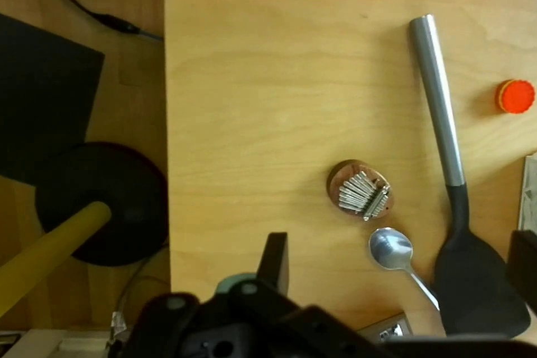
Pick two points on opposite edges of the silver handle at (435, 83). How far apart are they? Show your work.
Real size ≈ 16.4 cm
Opposite edges: (420, 17), (459, 185)
Size in pixels = √((459 − 420)² + (185 − 17)²) = 172 px
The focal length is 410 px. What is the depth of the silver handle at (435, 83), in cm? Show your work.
Distance = focal length × real size ÷ size in pixels = 410 × 16.4 ÷ 172 = 39.1 cm
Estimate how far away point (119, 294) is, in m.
1.264
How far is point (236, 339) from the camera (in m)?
0.114
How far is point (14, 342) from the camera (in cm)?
121.2
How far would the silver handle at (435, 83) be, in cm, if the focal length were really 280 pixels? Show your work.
Distance = focal length × real size ÷ size in pixels = 280 × 16.4 ÷ 172 = 26.7 cm
